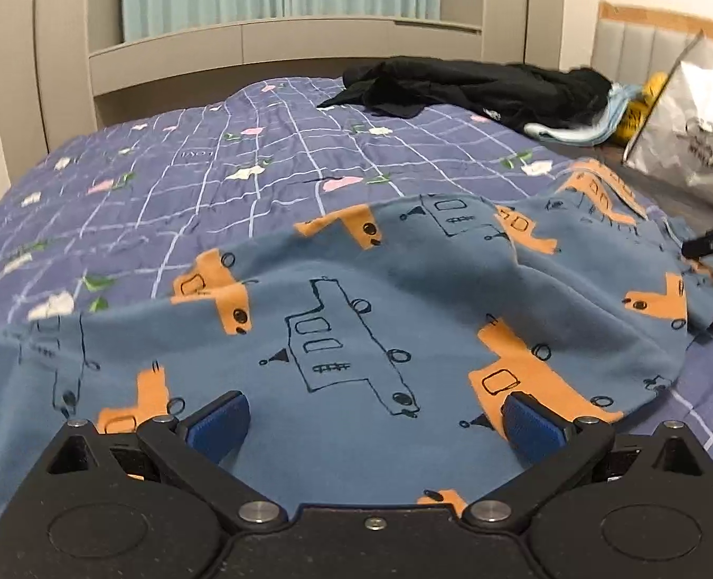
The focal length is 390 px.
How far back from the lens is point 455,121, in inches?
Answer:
23.7 inches
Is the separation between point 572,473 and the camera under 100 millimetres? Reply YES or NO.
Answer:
YES
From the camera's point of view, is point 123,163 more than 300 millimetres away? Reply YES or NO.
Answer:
YES
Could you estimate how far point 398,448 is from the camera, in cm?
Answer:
13.0 centimetres
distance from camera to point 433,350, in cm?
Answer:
17.9 centimetres
